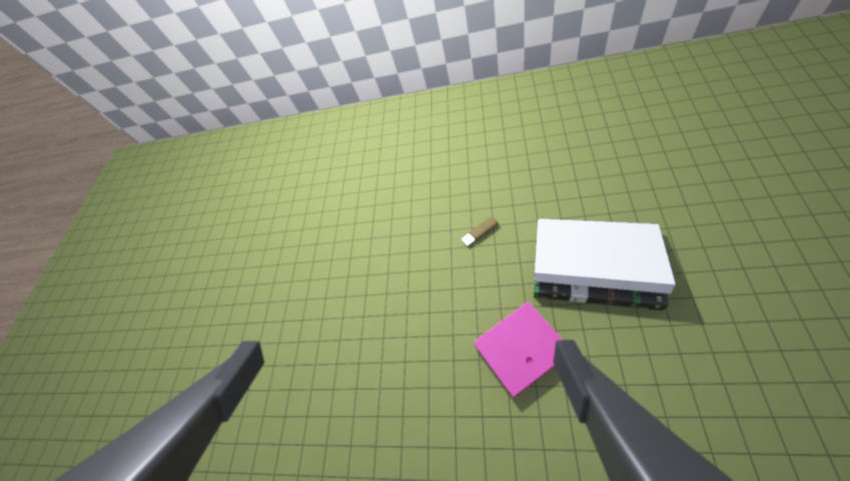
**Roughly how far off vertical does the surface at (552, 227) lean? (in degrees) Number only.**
72

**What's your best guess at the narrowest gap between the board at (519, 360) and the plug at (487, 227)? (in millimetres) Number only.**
104

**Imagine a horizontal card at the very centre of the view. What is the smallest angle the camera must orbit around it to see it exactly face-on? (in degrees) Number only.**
32

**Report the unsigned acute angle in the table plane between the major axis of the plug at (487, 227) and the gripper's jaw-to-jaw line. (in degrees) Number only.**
35

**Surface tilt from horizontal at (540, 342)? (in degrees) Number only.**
0

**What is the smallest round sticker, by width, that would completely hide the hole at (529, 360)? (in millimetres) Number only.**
8

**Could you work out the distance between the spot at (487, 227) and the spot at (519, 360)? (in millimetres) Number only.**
168

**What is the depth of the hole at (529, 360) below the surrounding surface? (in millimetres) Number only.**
4

